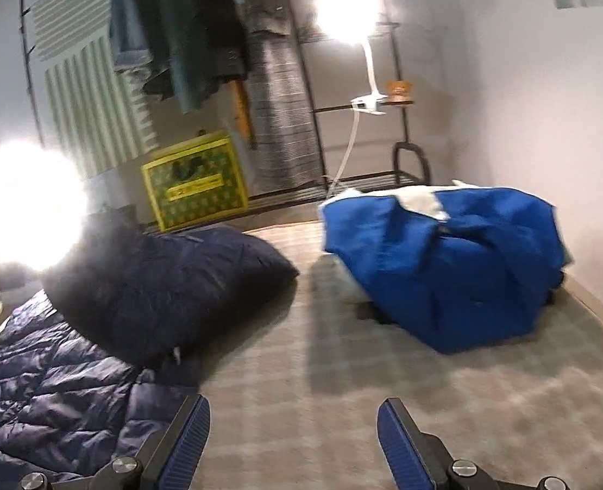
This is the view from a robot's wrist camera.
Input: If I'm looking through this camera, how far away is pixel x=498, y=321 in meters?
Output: 0.286 m
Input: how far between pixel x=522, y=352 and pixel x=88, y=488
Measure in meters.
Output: 0.347 m
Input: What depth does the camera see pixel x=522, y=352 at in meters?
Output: 0.264 m
